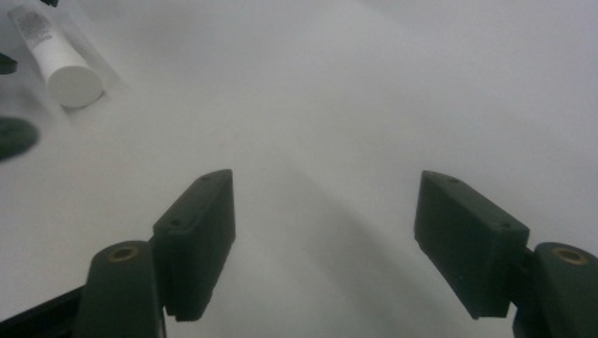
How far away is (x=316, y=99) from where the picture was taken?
0.561 feet

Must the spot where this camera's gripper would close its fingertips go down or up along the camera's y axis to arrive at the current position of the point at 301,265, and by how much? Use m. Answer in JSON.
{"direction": "down", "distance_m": 0.035}

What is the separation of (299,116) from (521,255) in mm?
122

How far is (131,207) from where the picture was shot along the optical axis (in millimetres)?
151

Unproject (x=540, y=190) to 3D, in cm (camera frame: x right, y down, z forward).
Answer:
(11.0, 1.0, 13.8)

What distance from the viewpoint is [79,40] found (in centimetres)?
21.0

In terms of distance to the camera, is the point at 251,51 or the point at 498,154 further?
the point at 251,51

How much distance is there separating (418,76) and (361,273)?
11.3 centimetres

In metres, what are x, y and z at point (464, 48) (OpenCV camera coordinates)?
(0.097, -0.071, 0.179)

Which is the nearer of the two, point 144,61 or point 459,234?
point 459,234

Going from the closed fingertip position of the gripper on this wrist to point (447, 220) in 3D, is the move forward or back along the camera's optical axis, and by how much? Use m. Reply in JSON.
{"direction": "back", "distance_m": 0.031}

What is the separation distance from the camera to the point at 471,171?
0.145 meters

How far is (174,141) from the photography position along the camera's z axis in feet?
0.547

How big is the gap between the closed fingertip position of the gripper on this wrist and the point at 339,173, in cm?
4.0

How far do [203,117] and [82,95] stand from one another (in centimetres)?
7.4

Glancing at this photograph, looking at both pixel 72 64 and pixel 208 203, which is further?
pixel 72 64

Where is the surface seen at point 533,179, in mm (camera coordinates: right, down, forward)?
(109, 5, 141)

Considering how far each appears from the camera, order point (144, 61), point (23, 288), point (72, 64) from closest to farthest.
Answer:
point (23, 288) → point (72, 64) → point (144, 61)

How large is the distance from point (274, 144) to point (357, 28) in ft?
0.316

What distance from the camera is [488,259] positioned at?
0.220 feet

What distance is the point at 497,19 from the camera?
18.7 centimetres

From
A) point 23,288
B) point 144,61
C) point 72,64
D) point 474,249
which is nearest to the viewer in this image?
point 474,249

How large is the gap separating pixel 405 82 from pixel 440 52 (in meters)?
0.031

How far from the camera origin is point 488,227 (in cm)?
6.7

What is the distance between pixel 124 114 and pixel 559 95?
23.8 centimetres

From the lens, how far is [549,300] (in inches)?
2.12

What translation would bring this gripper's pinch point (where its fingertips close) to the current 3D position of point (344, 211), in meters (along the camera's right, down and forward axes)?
(0.013, 0.013, 0.029)
